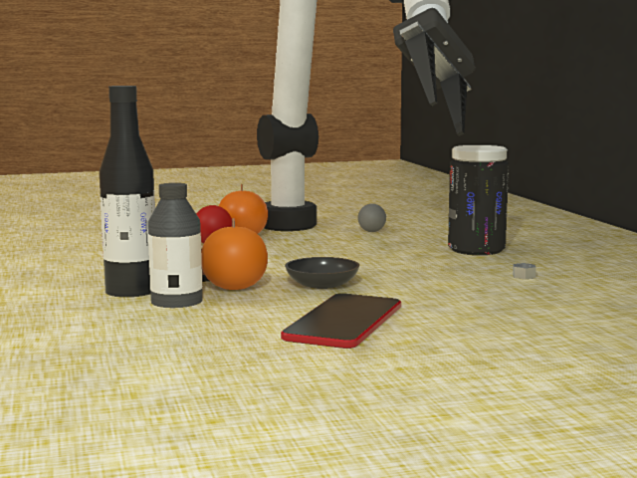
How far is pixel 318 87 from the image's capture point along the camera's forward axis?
3.910m

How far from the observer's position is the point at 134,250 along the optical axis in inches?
40.99

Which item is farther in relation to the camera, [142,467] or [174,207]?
[174,207]

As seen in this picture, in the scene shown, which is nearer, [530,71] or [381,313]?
[381,313]

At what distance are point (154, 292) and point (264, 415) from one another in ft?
1.107

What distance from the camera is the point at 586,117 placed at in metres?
1.512

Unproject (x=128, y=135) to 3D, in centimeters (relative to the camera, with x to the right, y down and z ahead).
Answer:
(-20.7, -11.3, 102.9)

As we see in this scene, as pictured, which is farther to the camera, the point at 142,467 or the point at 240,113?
the point at 240,113

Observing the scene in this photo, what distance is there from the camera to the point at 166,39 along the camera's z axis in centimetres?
377.8

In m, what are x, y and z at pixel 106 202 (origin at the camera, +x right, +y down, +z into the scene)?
(-0.233, -0.040, 1.035)

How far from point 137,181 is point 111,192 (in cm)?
3.1

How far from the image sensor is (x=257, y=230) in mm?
1354

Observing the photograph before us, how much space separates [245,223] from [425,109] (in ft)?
3.032

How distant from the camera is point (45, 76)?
373.5cm

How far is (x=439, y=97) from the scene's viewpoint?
2069 mm

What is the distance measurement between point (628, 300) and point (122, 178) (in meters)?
0.566

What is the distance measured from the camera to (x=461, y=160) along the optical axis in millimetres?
1238
